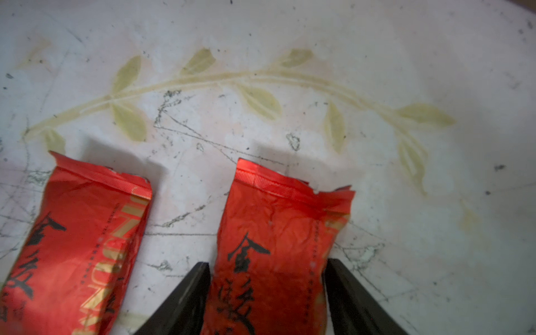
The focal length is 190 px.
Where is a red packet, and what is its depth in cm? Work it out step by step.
Location: (281, 224)
Edge pixels: (217, 246), (324, 269)
Size in the image = √((324 - 217)² + (269 - 246)²) = 109 px
Actual size ≈ 4.5 cm
Depth = focal length × actual size / size in the image = 190 × 4.5 / 109 = 7.8 cm
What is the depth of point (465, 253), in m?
0.09
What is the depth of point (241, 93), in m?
0.11
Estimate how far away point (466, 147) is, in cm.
9.7
